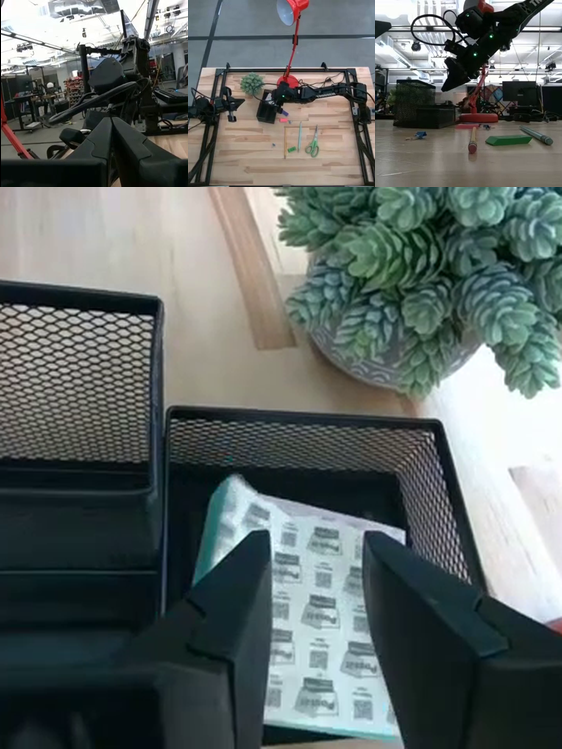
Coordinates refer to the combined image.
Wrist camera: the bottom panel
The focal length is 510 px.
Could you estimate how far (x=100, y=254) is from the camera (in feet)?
0.866

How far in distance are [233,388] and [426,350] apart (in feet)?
0.303

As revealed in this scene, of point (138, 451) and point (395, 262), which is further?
point (138, 451)

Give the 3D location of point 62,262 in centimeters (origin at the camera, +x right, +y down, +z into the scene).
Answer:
(-11.1, -10.5, 25.7)

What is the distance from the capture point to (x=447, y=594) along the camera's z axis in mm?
76

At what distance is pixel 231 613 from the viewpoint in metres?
0.069

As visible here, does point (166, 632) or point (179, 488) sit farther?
point (179, 488)

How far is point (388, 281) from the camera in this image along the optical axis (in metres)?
0.165

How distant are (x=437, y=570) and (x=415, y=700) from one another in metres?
0.021

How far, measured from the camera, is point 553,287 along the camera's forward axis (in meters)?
0.157

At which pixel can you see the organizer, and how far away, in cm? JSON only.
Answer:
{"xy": [18, 468], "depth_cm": 19.5}

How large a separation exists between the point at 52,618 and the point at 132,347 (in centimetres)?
10.1

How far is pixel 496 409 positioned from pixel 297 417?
0.140 meters

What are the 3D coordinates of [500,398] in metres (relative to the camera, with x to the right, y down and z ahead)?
(0.119, -0.038, 0.273)

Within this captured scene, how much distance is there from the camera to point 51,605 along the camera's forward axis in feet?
0.578

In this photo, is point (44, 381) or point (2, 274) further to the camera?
point (2, 274)

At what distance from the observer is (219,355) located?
24.9 centimetres

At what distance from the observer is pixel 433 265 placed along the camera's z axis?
0.539 ft
